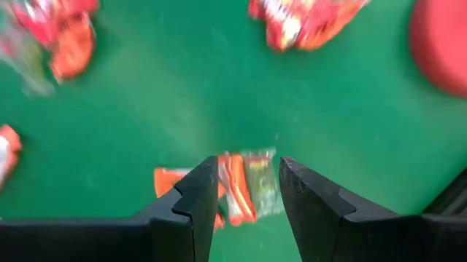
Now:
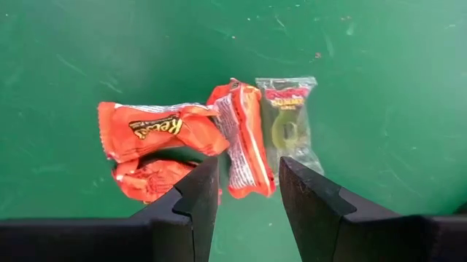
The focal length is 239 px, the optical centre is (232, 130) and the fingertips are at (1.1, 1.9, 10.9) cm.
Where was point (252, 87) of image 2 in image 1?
[237, 156]
